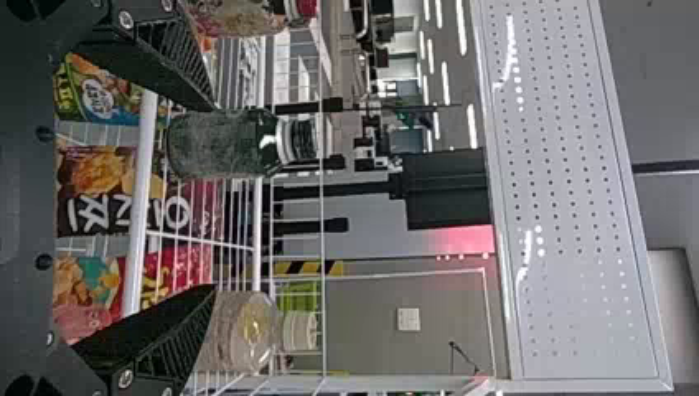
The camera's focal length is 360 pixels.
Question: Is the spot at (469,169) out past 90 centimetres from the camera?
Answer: Yes.

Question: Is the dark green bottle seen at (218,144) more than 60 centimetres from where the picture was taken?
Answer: No.

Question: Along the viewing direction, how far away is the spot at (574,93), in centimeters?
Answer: 52 centimetres.

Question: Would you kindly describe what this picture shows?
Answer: A sideways view from a gripper with black ridged fingers shows bottles and colourful snack bags on a white wire rack, with an indoor room and a perforated white panel beyond.

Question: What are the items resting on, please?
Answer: A white wire rack

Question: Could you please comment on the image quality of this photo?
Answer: The image is somewhat soft and grainy, with fine details and small text hard to make out.

